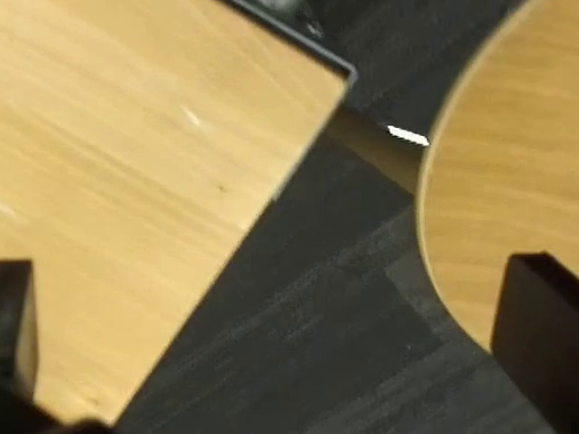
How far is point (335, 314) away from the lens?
1453 millimetres

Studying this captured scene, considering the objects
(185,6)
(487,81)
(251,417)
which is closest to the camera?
(185,6)

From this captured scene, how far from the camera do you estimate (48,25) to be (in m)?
0.335

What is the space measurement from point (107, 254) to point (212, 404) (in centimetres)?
117.3

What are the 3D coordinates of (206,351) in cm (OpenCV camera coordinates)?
(-14.7, 23.6, 146.3)

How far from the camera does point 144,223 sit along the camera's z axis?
0.373 meters

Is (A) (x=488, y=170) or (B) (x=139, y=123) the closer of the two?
(B) (x=139, y=123)

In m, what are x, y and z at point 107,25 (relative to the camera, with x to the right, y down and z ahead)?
(-0.075, -0.078, 0.341)

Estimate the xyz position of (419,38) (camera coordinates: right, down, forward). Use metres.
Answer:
(0.183, -0.260, 1.299)

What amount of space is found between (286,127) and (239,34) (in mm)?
45

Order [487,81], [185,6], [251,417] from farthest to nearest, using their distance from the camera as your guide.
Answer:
1. [251,417]
2. [487,81]
3. [185,6]

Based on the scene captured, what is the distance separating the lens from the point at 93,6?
336 mm

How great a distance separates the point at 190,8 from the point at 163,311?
0.461 ft

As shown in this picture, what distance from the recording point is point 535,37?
1.617ft

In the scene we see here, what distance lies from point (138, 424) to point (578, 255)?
111.9 centimetres

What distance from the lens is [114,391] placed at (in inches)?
16.09

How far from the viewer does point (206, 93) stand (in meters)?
0.355

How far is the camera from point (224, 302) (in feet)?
4.706

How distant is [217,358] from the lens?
147.0 centimetres

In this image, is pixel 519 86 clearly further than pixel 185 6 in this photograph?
Yes

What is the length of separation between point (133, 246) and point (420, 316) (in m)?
1.136

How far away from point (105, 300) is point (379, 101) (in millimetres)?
995

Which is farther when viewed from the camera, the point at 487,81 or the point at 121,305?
the point at 487,81
